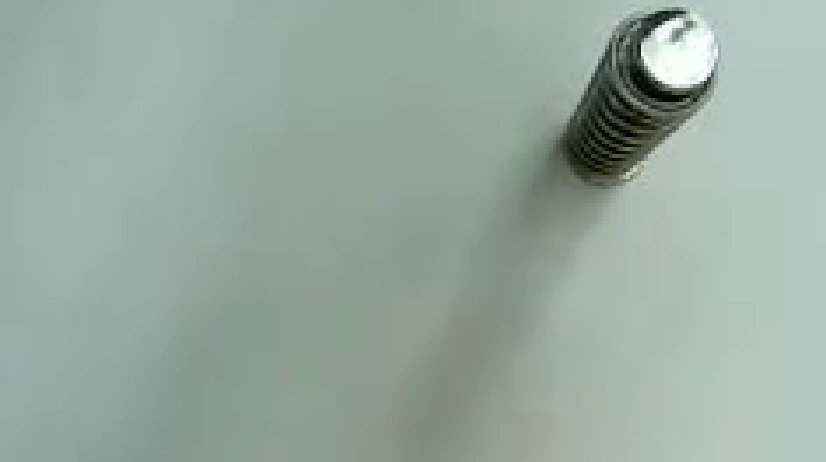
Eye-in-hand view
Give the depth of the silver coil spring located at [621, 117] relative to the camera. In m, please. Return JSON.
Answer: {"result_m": 0.110}
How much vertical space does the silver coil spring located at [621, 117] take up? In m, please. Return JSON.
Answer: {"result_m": 0.056}
